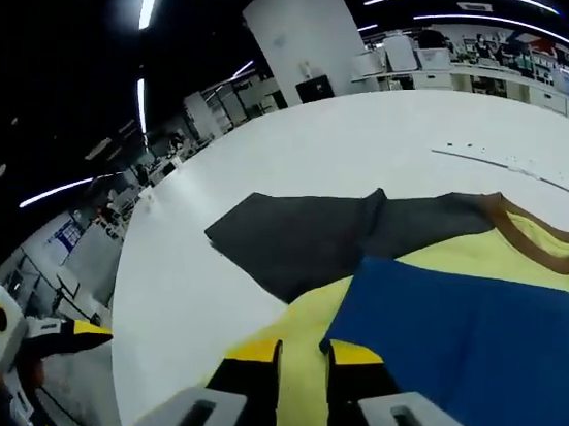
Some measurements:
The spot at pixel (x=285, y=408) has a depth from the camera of 9.5 cm.
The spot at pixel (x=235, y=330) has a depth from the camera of 16.5 cm.
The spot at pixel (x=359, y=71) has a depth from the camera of 190.9 cm.
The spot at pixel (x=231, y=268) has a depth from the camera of 23.6 cm.
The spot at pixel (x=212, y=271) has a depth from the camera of 24.9 cm.
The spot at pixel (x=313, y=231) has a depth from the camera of 22.2 cm.
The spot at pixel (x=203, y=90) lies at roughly 497.2 cm from the camera.
